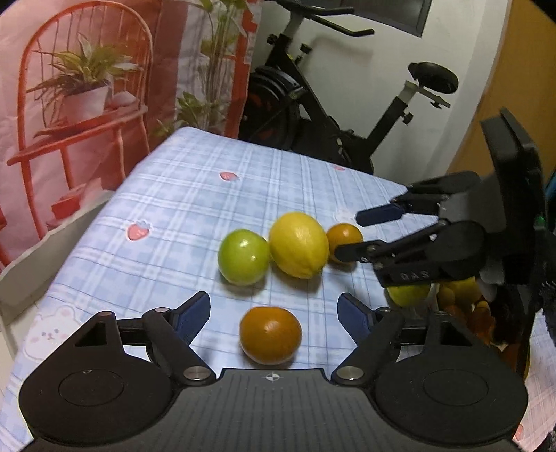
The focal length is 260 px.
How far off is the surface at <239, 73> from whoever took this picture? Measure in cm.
84.0 cm

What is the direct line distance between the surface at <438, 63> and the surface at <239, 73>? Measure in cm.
87.5 cm

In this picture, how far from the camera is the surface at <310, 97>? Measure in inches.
36.9 in

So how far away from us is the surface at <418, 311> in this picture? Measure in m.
0.228 m

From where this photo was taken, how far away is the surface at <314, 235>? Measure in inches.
8.2 in

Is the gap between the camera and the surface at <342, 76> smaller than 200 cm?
yes

